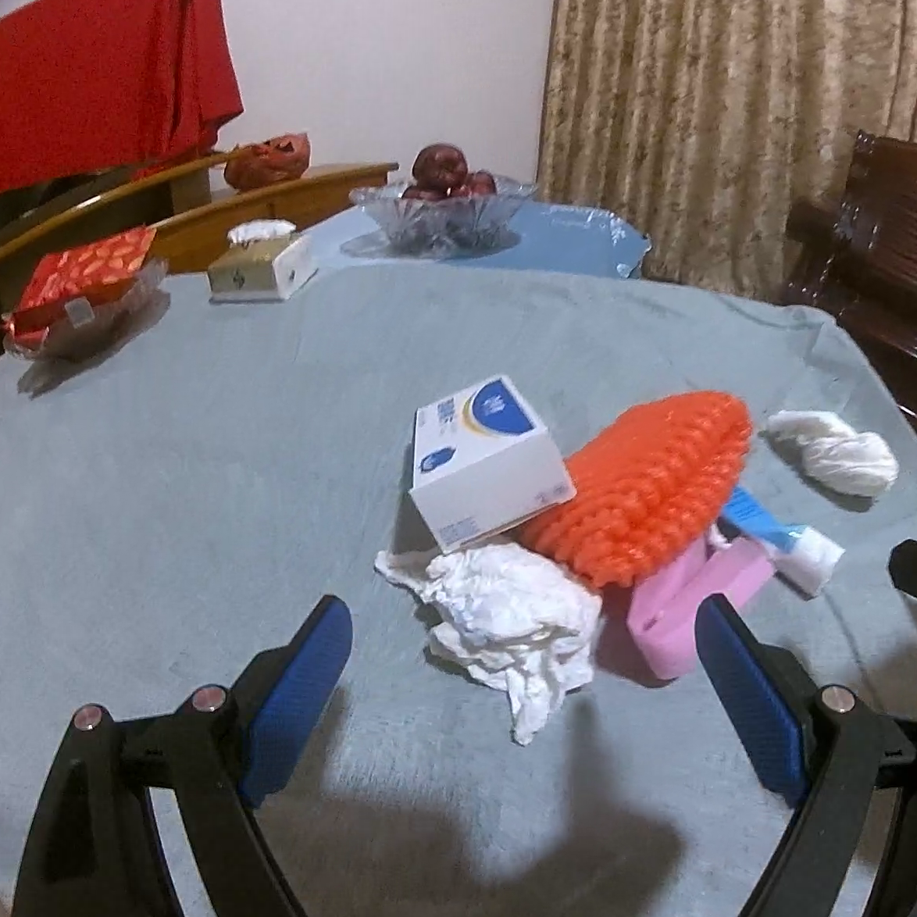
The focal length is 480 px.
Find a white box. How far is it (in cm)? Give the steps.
Location: (485, 465)
Edge pixels: (409, 493), (549, 431)
Span in pixels = sqrt((549 - 409)**2 + (493 - 431)**2) = 153 px
Physical span ~ 5.5 cm
Depth = focal length * physical span / span in pixels = 480 * 5.5 / 153 = 17.3 cm
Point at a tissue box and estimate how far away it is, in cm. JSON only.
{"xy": [262, 260], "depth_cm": 42.9}
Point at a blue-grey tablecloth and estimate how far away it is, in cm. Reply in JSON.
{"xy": [208, 470], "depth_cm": 25.3}
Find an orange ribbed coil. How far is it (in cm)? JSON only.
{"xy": [645, 488], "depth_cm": 17.3}
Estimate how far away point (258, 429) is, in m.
0.286
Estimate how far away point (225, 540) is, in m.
0.214
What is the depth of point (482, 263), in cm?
55.9
